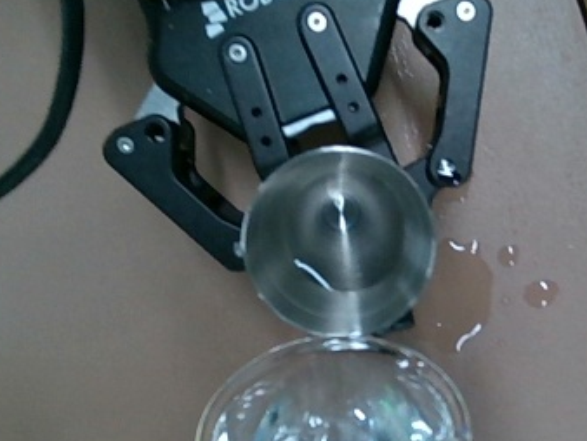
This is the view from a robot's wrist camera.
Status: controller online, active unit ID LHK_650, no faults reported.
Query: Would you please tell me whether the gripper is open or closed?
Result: The gripper's jaws are partly open, spread around a metal cup.
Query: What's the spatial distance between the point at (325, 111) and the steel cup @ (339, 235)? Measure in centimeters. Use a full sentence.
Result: Measured in 3D, the distance from the point at (325, 111) to the steel cup @ (339, 235) is 4 cm.
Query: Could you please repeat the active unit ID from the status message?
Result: LHK_650
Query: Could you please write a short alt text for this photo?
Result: A black robotic gripper and a round metal cup beside a clear glass bowl, with spilled liquid on a brown surface.
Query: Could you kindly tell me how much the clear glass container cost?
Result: I'm sorry, but I can't tell its price from the photo.
